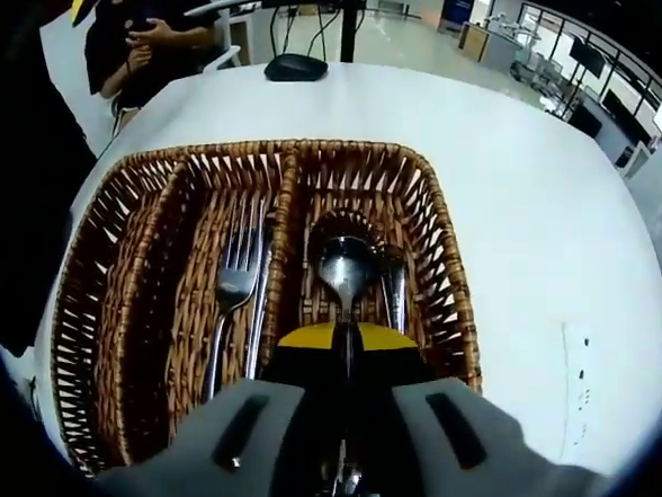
lens-to-spoon at pixel (347, 266) distance: 5.5 inches.
distance between the spoon at pixel (347, 266) and the spot at (140, 278): 4.7 inches.
depth to the brown wicker basket at pixel (448, 275): 4.0 inches.
the spot at (498, 118) camera range: 10.6 inches.
the spot at (291, 138) or the spot at (140, 278) farther away: The spot at (291, 138).
